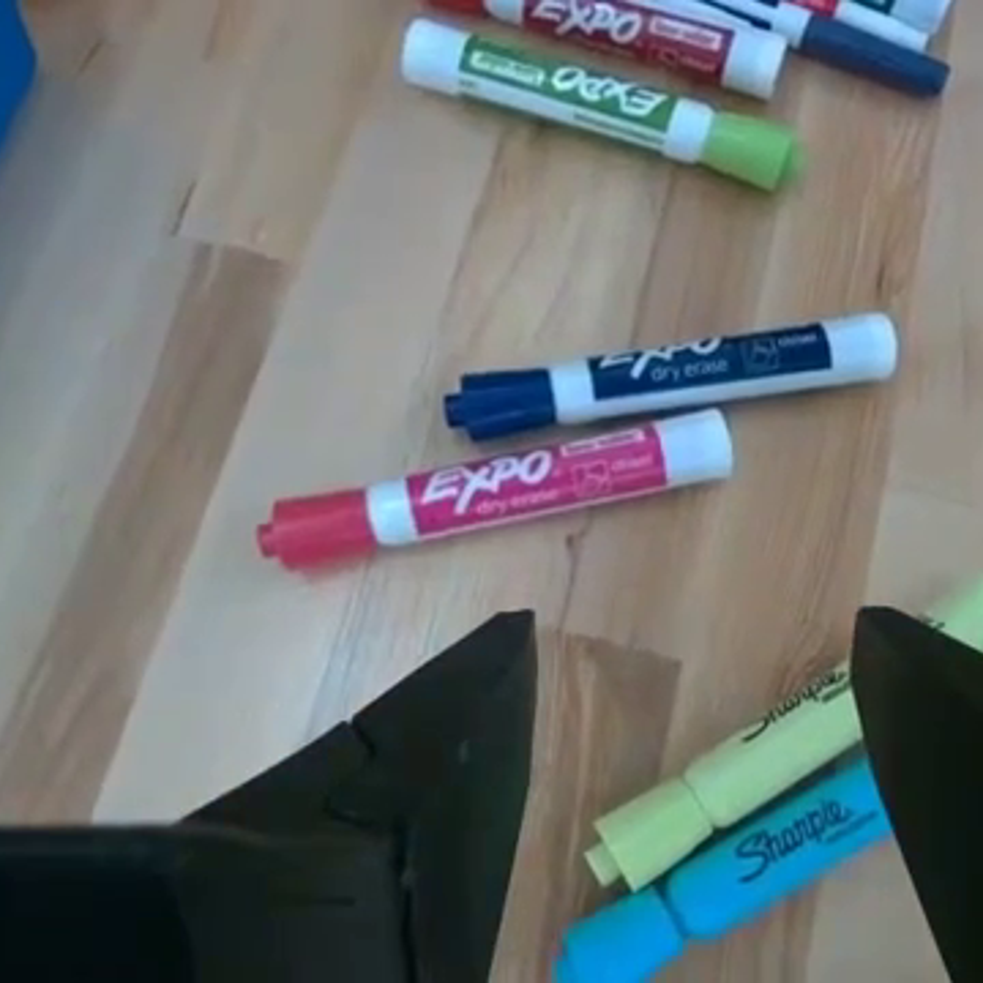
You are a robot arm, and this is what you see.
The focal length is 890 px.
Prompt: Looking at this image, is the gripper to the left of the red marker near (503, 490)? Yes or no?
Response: no

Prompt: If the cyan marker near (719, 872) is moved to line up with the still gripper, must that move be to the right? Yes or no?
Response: no

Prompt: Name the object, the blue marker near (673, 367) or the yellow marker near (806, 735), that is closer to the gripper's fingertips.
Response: yellow marker

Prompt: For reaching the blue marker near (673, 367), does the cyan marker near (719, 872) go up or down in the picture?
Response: up

